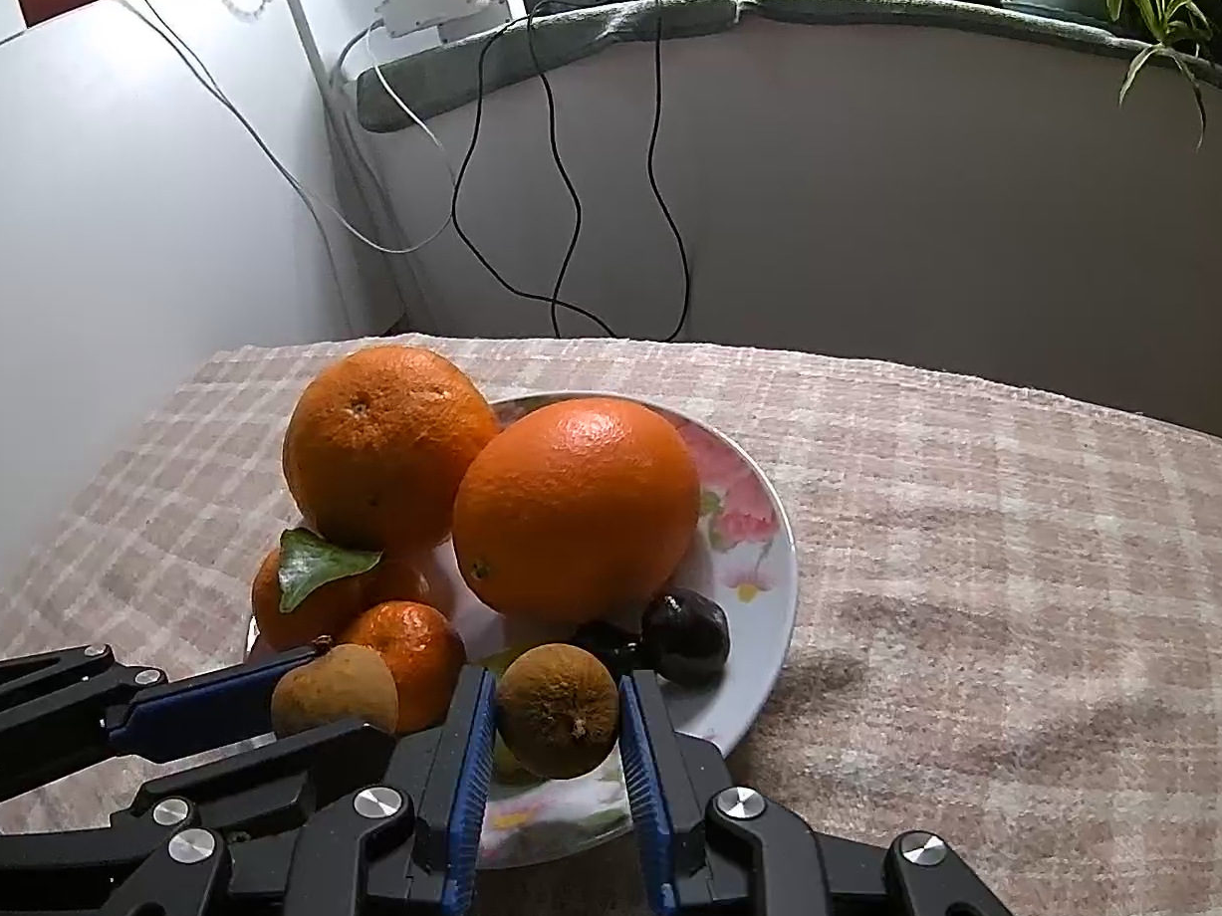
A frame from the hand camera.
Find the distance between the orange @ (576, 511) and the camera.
15cm.
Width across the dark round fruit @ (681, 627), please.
2cm.
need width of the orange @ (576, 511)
7cm.
